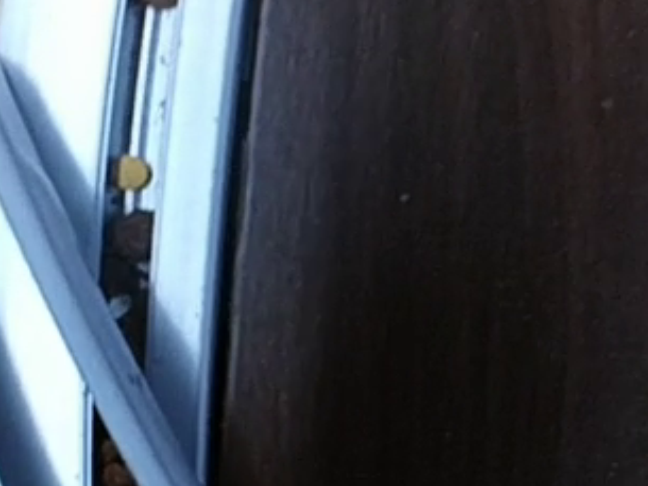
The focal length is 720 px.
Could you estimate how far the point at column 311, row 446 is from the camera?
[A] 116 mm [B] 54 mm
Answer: [A] 116 mm
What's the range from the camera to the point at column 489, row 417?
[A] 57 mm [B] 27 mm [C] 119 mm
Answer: [C] 119 mm
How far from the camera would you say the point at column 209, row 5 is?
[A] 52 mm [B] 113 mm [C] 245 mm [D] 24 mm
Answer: [B] 113 mm
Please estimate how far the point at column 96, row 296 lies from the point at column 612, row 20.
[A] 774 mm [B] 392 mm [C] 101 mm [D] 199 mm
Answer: [C] 101 mm
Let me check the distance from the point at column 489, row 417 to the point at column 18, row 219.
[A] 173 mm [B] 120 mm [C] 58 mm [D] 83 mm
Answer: [D] 83 mm
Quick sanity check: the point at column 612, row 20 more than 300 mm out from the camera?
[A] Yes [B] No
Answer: [B] No
